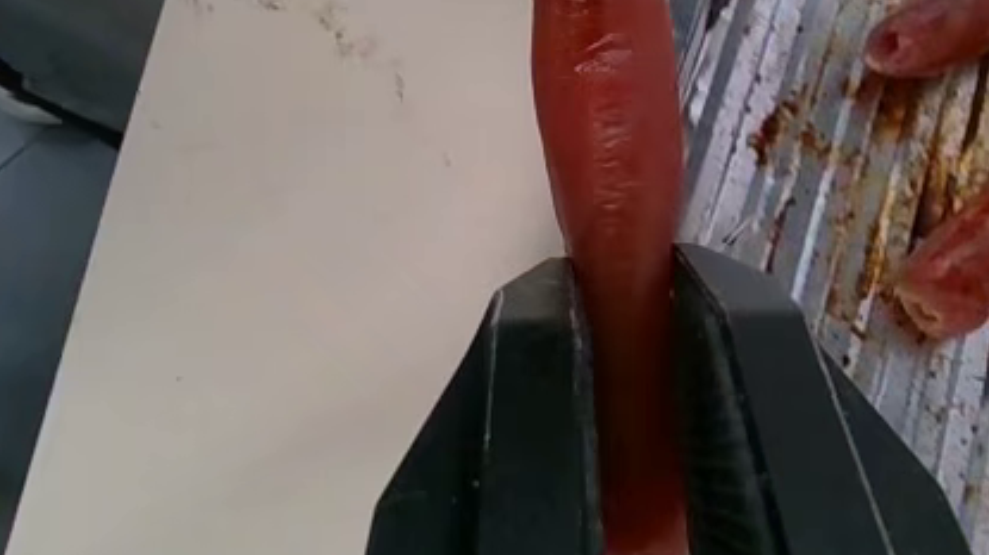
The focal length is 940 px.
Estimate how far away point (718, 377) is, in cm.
7.1
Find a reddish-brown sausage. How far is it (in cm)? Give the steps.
Position in the image: (601, 51)
Edges: (552, 187), (680, 175)
Size in the image = √((680 - 552)² + (187 - 175)²) = 129 px
Actual size ≈ 1.3 cm
Depth = focal length × actual size / size in the image = 940 × 1.3 / 129 = 9.5 cm
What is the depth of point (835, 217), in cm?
18.1
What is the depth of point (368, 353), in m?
0.168
